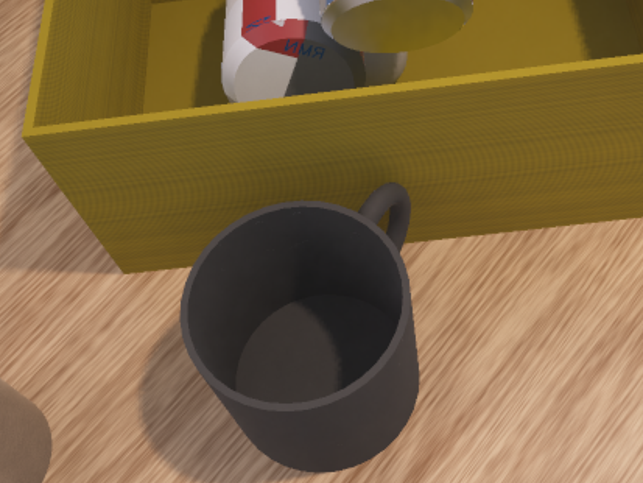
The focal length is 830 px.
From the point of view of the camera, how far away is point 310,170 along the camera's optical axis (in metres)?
0.372

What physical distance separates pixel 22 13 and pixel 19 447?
312 millimetres

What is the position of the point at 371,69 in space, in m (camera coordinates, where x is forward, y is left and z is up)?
(0.453, -0.027, 0.094)

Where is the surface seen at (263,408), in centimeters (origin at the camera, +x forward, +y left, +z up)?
(30.6, 2.1, -6.1)

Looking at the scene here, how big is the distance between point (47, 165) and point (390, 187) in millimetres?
147

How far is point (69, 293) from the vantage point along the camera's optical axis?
1.460 ft

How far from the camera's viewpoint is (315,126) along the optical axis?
1.133 feet

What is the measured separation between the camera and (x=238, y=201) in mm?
391

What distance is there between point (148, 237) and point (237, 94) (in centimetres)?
8.3

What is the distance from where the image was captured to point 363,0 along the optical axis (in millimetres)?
334

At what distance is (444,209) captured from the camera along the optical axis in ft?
1.327

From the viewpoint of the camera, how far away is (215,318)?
0.368 metres

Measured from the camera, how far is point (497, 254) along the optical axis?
1.379 feet

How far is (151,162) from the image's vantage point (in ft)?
1.188

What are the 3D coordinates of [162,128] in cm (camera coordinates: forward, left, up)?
(34.2, 6.5, 4.6)
